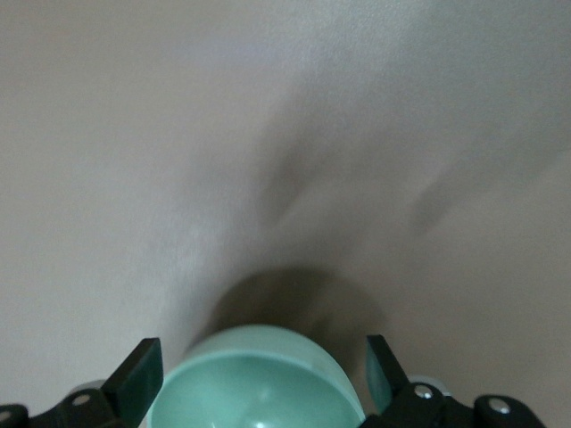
i need the depth for the surface at [541, 127]
A: 751 mm
B: 185 mm
C: 471 mm
D: 295 mm
B
i need the depth for the surface at [264, 390]
A: 242 mm
B: 778 mm
C: 434 mm
A
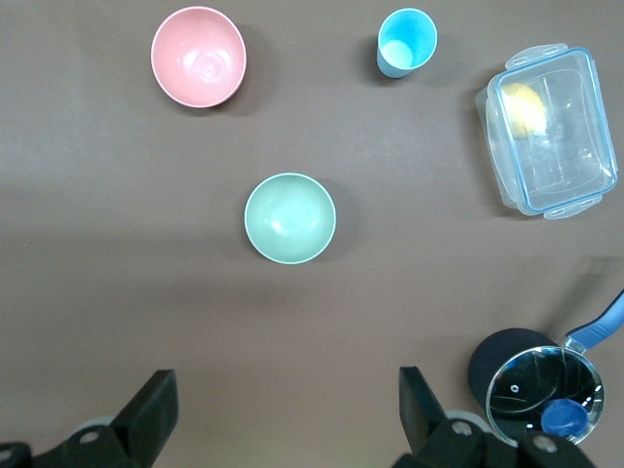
i need the depth for the surface at [158, 177]
A: 606 mm
B: 2309 mm
C: 310 mm
D: 1183 mm
A
i need the depth for the surface at [465, 181]
A: 599 mm
B: 1145 mm
C: 313 mm
D: 164 mm
A
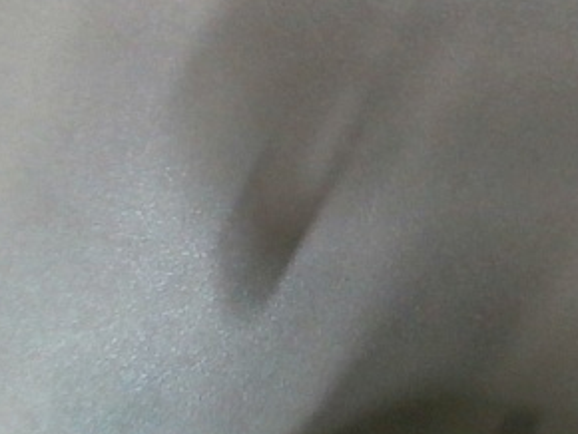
i need the depth for the surface at [319, 419]
A: 108 mm
B: 194 mm
C: 347 mm
B
i need the depth for the surface at [136, 281]
A: 290 mm
B: 188 mm
B
